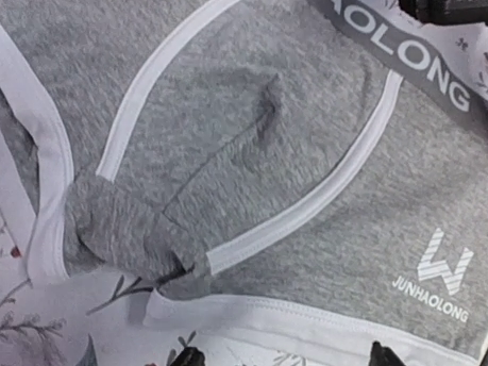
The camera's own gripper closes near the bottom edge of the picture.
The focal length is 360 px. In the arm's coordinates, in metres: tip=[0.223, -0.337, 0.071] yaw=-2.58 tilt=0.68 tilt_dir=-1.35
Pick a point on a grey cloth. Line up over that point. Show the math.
Grey cloth: pixel (262, 104)
Spot straight below the gripper: (249, 320)
Offset right in the image ≈ 0.004 m
Offset up in the image ≈ 0.102 m
Image right, in the arm's axes = (cos(yaw), sin(yaw)) = (cos(-2.58), sin(-2.58)) = (-0.846, -0.533)
Image up, in the arm's axes = (-sin(yaw), cos(yaw)) = (0.533, -0.846)
Move = offset right · image right + offset up · image up = 0.004 · (-0.846, -0.533) + 0.102 · (0.533, -0.846) = (0.051, -0.088) m
New position = tip + move = (0.223, -0.337) + (0.051, -0.088) = (0.274, -0.425) m
Length of the move = √(0.051² + (-0.088)²) = 0.102 m
Lined up before moving (within 0.02 m)? 0.102 ≥ 0.02, so no
